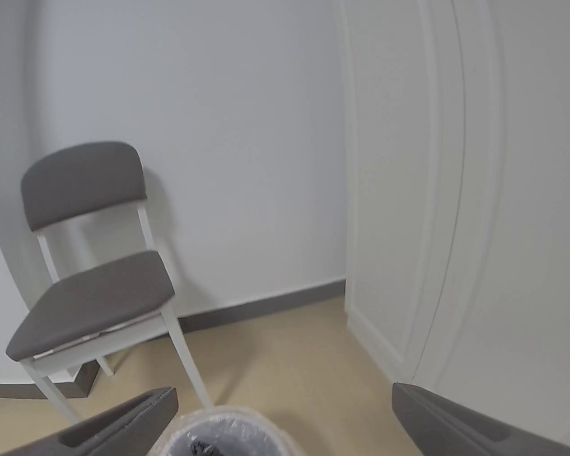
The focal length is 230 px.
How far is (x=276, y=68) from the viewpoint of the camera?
0.780 metres

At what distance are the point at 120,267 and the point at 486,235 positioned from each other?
830 millimetres

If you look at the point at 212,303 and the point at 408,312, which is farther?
the point at 212,303

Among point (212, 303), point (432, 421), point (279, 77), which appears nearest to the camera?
point (432, 421)

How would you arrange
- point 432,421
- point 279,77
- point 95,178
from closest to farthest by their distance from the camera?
point 432,421 < point 95,178 < point 279,77

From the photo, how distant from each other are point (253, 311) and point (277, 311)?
0.116 metres

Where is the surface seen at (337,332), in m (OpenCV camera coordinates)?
(0.217, 0.412, 0.866)

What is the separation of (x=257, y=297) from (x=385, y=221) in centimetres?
64.2

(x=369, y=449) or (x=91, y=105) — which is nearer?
(x=369, y=449)

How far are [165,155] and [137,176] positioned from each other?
13.9 centimetres

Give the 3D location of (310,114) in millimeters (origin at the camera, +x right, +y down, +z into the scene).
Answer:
(97, -431, 857)

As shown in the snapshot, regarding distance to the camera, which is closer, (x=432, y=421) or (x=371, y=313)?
(x=432, y=421)

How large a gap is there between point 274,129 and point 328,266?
0.615 m

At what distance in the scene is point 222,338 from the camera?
87.4 centimetres

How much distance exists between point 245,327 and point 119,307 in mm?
657

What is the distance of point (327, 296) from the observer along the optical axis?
1088mm

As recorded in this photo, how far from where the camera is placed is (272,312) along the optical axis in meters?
1.018

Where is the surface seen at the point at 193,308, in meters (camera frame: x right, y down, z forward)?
(-0.389, 0.325, 0.898)

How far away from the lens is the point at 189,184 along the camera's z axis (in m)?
0.800

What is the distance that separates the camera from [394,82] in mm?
449

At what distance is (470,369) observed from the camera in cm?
31.9

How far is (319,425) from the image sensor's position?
492mm

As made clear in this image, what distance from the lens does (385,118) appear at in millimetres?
507
